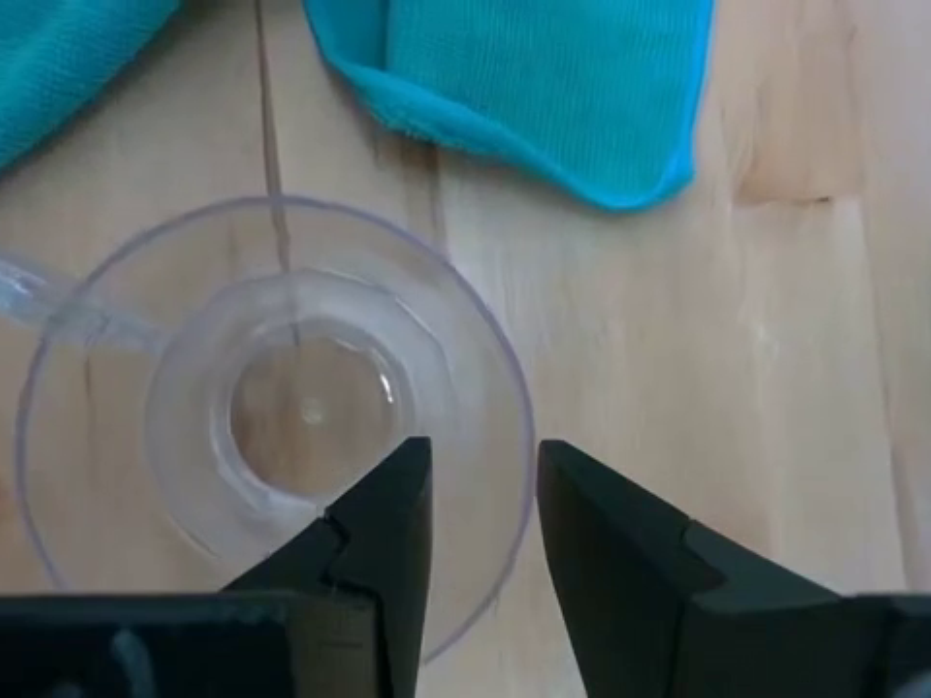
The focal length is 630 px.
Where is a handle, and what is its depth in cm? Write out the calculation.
Location: (22, 289)
Edge pixels: (37, 327), (61, 273)
Span in the image = sqrt((61 - 37)^2 + (327 - 273)^2) = 59 px
Physical span ≈ 1.8 cm
Distance from the camera = focal length * physical span / span in the image = 630 * 1.8 / 59 = 19.2 cm
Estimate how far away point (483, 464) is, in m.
0.197
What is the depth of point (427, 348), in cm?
19.6
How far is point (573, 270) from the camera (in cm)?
19.1
